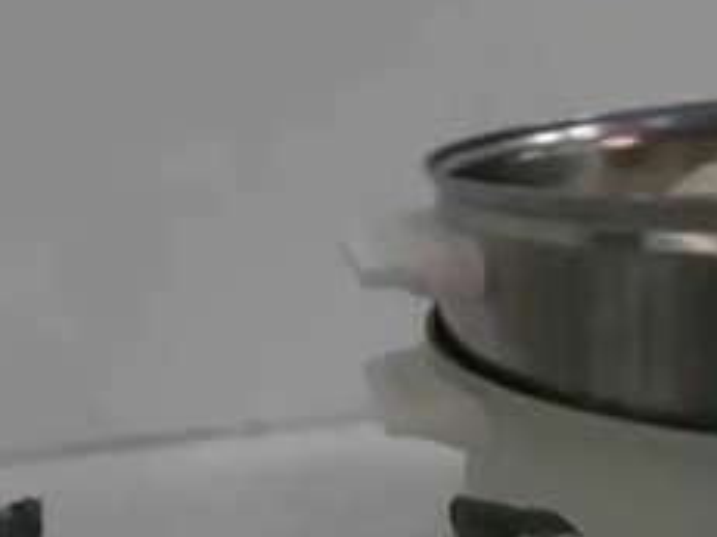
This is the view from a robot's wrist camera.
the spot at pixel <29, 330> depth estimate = 70.3 centimetres
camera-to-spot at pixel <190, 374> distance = 73.5 centimetres
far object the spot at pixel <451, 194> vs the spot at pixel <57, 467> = The spot at pixel <57, 467>
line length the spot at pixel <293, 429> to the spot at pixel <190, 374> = 8.5 centimetres
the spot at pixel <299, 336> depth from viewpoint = 74.5 centimetres
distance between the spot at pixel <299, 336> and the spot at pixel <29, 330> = 19.5 centimetres
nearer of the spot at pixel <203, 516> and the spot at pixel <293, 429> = The spot at pixel <203, 516>
